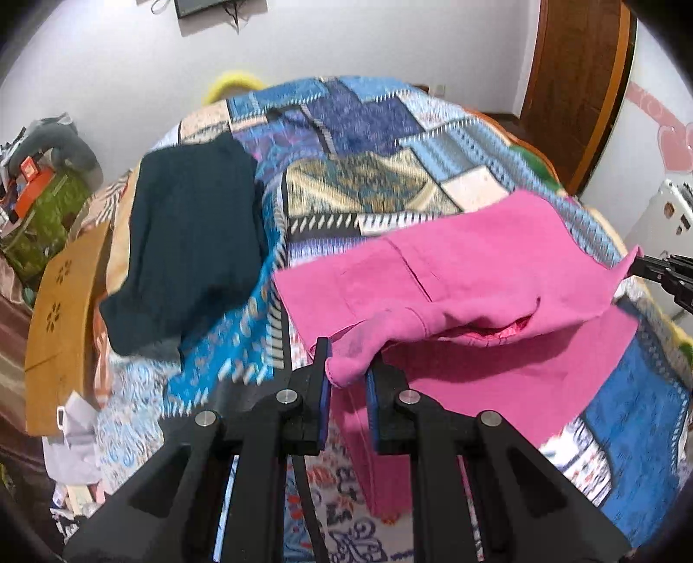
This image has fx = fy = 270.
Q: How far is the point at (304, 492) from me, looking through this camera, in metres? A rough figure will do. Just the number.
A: 0.11
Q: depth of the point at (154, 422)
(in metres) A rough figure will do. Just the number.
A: 0.21
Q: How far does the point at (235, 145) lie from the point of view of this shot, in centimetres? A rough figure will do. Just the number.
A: 35
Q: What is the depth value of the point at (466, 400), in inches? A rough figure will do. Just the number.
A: 5
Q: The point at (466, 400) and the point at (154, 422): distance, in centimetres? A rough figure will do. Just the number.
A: 31
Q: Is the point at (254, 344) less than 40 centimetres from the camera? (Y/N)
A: Y.
